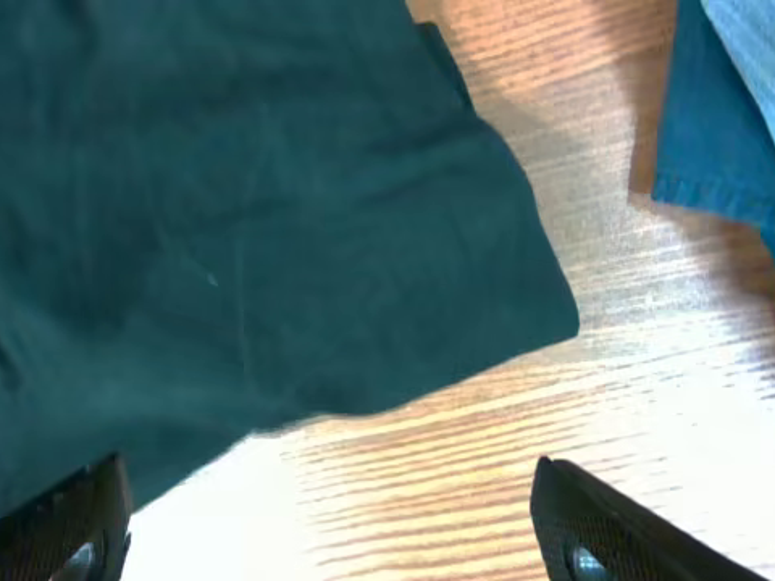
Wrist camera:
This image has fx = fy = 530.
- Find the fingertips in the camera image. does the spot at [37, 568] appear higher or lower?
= lower
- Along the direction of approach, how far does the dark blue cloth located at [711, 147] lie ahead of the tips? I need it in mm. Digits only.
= 119
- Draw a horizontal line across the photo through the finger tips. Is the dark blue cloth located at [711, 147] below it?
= no
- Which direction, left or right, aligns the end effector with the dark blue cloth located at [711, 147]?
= right
